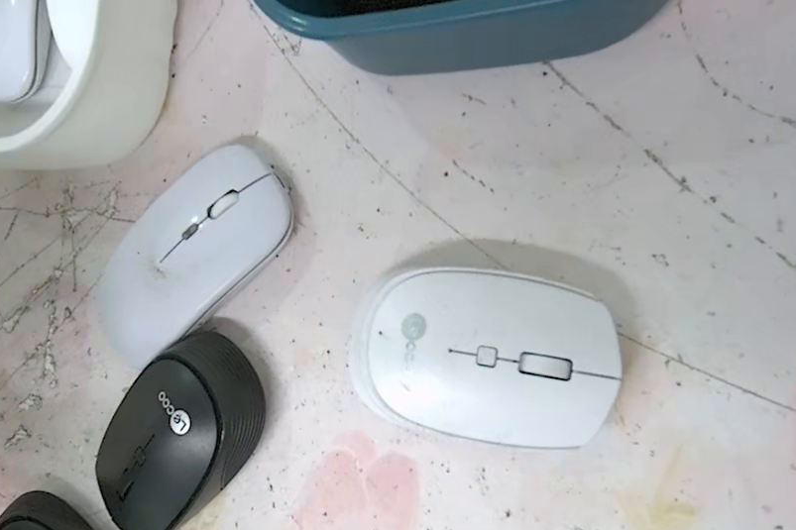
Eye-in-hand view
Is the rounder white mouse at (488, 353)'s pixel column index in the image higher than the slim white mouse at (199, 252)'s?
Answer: yes
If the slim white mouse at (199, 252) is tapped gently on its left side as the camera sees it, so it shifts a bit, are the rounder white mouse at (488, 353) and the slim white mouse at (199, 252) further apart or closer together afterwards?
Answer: closer together
